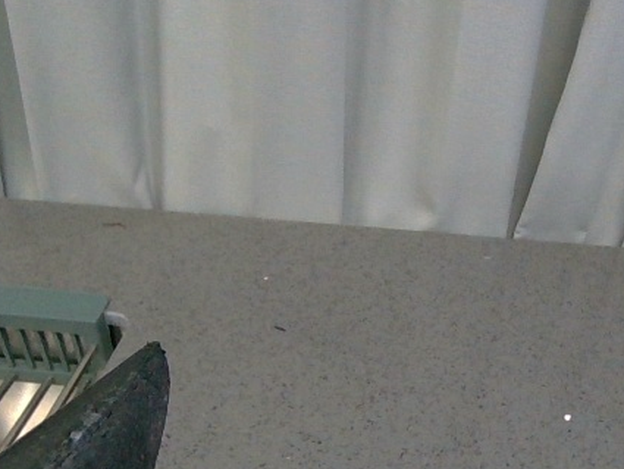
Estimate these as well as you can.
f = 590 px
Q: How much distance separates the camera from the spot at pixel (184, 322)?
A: around 52.0 centimetres
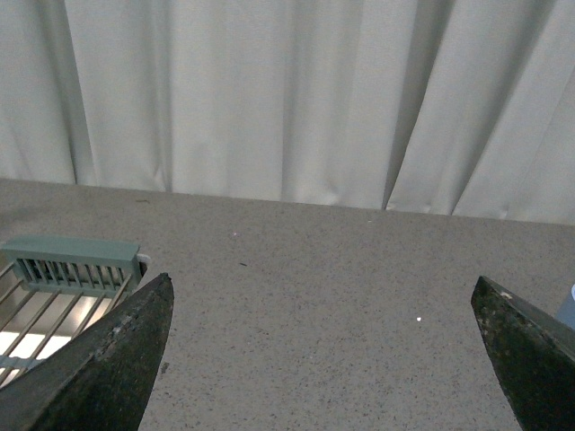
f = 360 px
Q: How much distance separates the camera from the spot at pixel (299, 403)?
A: around 35.1 centimetres
